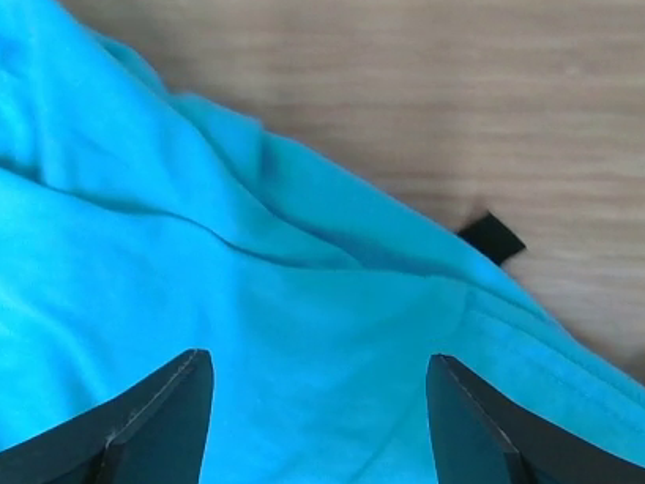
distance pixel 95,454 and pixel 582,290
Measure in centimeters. Around 14.9 cm, point to point.
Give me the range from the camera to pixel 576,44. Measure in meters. Around 0.177 m.
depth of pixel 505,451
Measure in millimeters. Estimated at 83 mm.
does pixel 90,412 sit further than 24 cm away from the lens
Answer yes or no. No.
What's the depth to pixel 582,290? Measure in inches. 7.2 in.
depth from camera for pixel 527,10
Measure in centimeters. Maybe 17.9 cm.
